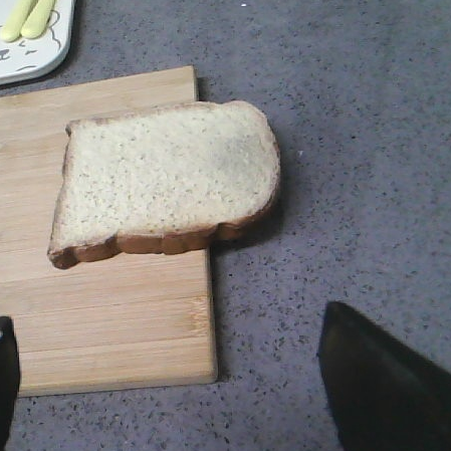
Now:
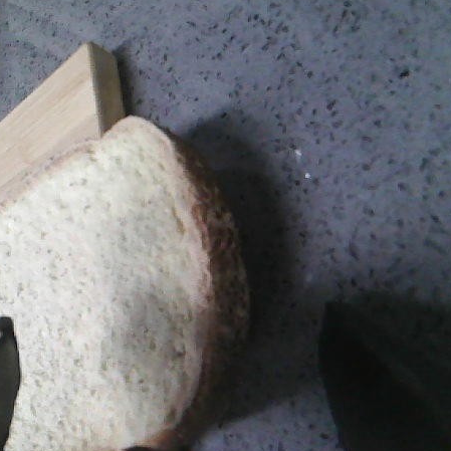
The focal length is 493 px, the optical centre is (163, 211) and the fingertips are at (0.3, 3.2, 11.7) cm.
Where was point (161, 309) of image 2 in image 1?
[248, 176]
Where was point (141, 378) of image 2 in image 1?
[231, 199]
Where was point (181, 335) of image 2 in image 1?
[258, 186]
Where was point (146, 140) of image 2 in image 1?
[249, 112]
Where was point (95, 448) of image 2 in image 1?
[197, 224]
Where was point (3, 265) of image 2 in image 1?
[128, 143]
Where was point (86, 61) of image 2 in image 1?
[190, 74]
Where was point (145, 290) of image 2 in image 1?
[239, 168]
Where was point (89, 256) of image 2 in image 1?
[203, 150]
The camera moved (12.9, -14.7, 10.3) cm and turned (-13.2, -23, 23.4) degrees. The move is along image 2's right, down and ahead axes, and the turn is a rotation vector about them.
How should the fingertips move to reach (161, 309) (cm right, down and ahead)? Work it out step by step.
Same point in image 1: (248, 176)
Lens distortion: small
Without the rotation = (248, 176) rotated by (13.2, 23, -23.4) degrees = (433, -42)
Shift in y = -42 - 309 = -351 px
Pixels from centre = -42 - 211 = -253 px
Depth = (focal length × move down - pixels from centre × move ahead) / shift = (493 × (-14.7) - (-253) × 10.3) / (-351) = (-7247.1 - (-2605.9)) / (-351) = -4641.2 / (-351) = 13.2 cm
Right of the camera = (x - centre x) × depth / focal length = (161 - 163) × 13.2 / 493 = -0.1 cm
Down from the camera = (y - centre y) × depth / focal length = (309 - 211) × 13.2 / 493 = 2.6 cm
From the fingertips = (right, down, depth) - fingertips = (-0.1, 2.6, 13.2) - (0.3, 3.2, 11.7) = (-0.4, -0.6, 1.5) cm
Between the fingers? no
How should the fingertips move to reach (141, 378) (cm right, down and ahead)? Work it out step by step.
Same point in image 1: (231, 199)
Lens distortion: small
Without the rotation = (231, 199) rotated by (13.2, 23, -23.4) degrees = (421, -4)
Shift in y = -4 - 378 = -382 px
Pixels from centre = -4 - 211 = -215 px
Depth = (focal length × move down - pixels from centre × move ahead) / shift = (493 × (-14.7) - (-215) × 10.3) / (-382) = (-7247.1 - (-2214.5)) / (-382) = -5032.6 / (-382) = 13.2 cm
Right of the camera = (x - centre x) × depth / focal length = (141 - 163) × 13.2 / 493 = -0.6 cm
Down from the camera = (y - centre y) × depth / focal length = (378 - 211) × 13.2 / 493 = 4.5 cm
From the fingertips = (right, down, depth) - fingertips = (-0.6, 4.5, 13.2) - (0.3, 3.2, 11.7) = (-0.9, 1.3, 1.5) cm
Between the fingers? maybe
